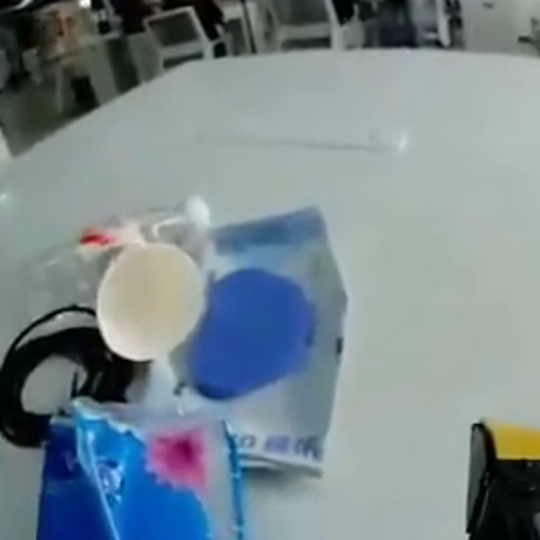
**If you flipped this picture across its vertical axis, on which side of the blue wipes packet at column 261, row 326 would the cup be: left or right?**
right

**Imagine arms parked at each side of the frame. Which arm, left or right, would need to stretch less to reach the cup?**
left

